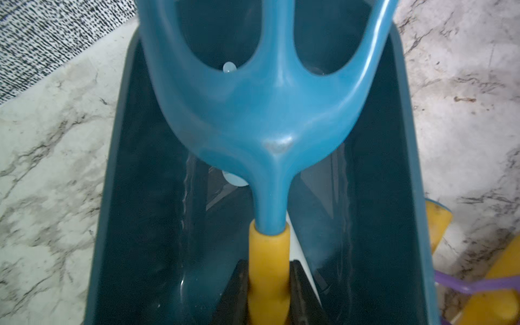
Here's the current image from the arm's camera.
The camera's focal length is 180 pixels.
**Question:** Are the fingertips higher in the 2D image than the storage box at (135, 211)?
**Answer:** no

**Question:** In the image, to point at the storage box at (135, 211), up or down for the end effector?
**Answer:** up

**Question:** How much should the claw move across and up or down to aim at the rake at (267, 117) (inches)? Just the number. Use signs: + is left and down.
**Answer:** 0.0, -2.9

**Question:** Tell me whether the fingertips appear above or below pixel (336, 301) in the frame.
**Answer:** above

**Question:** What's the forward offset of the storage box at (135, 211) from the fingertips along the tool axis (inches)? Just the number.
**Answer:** 0.9

